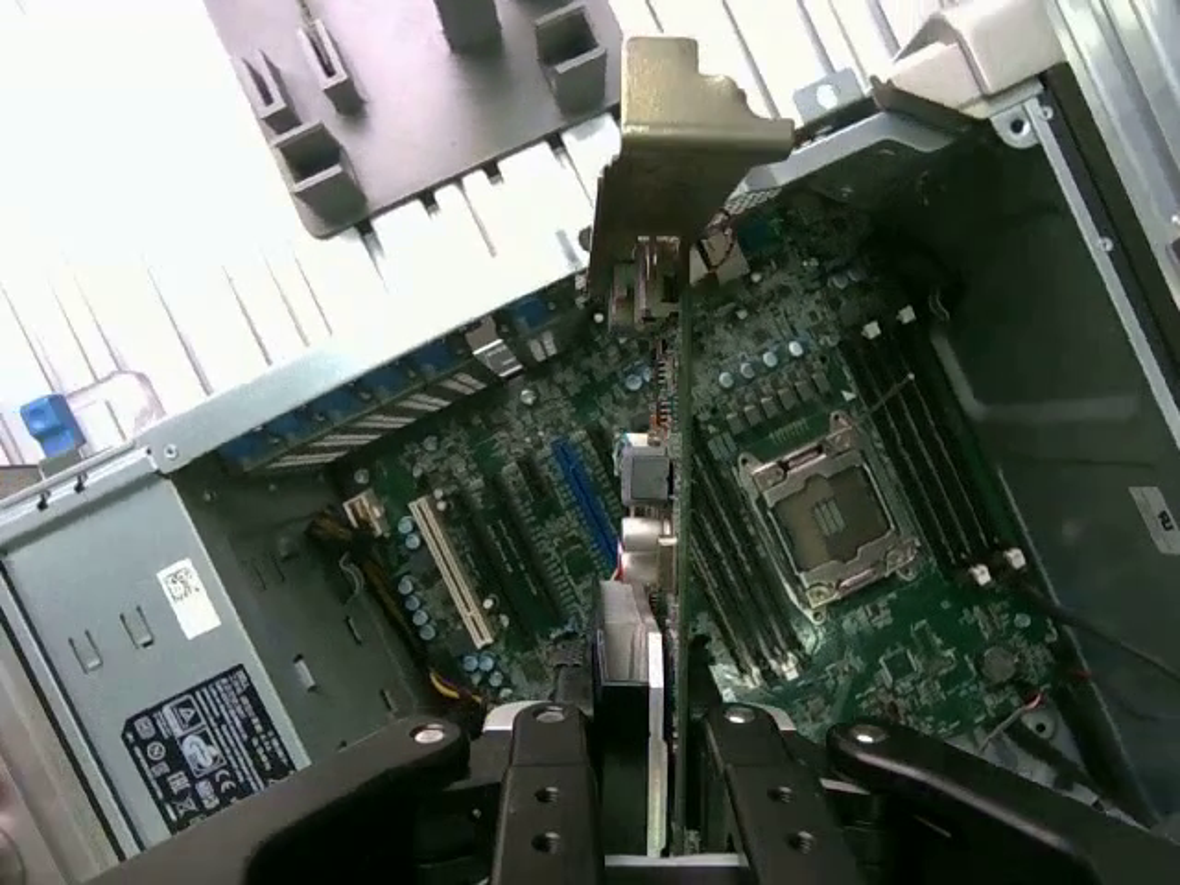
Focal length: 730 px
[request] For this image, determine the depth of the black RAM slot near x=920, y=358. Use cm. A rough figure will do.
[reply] 39
